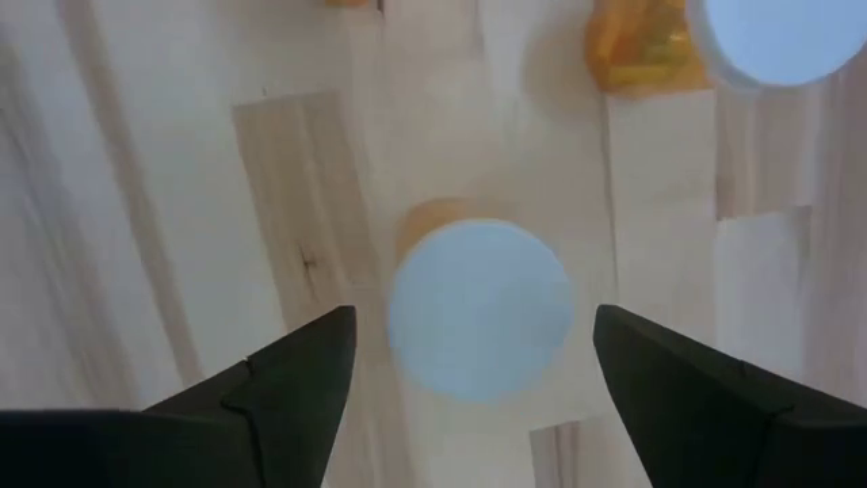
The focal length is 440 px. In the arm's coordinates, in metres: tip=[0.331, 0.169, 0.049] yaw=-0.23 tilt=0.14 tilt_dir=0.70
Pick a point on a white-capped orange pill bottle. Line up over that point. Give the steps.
White-capped orange pill bottle: at (477, 311)
Going straight down, the gripper lands at: (478, 321)
Offset right in the picture ≈ -0.001 m
Offset up in the picture ≈ 0.005 m
Picture right, in the arm's axes = (cos(yaw), sin(yaw)) = (cos(-0.23), sin(-0.23)) = (0.974, -0.228)
Picture up, in the arm's axes = (-sin(yaw), cos(yaw)) = (0.228, 0.974)
Move = offset right · picture right + offset up · picture up = -0.001 · (0.974, -0.228) + 0.005 · (0.228, 0.974) = (0.000, 0.005) m
Target = tip + move = (0.331, 0.169) + (0.000, 0.005) = (0.331, 0.174) m
Length of the move = √(0.000² + 0.005²) = 0.005 m
Lined up before moving (within 0.02 m)? 0.005 < 0.02, so yes
